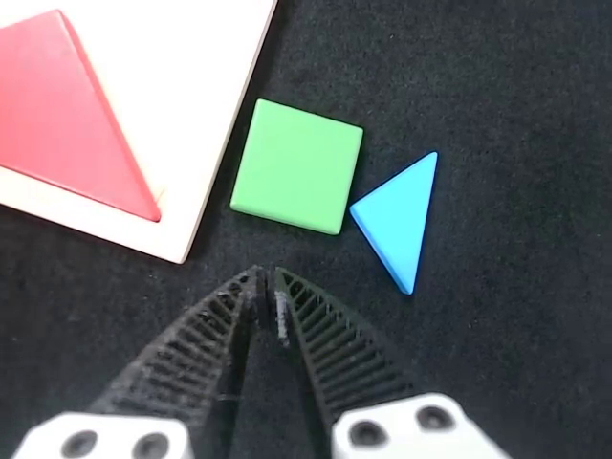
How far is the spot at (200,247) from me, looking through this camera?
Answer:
About 14.6 centimetres.
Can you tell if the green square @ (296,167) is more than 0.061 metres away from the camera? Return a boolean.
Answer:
True
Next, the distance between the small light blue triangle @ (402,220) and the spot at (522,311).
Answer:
About 5.8 centimetres.
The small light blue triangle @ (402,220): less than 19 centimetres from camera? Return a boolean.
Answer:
True
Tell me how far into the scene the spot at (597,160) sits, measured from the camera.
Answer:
About 16.5 centimetres.
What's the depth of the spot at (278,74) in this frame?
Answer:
About 15.2 centimetres.
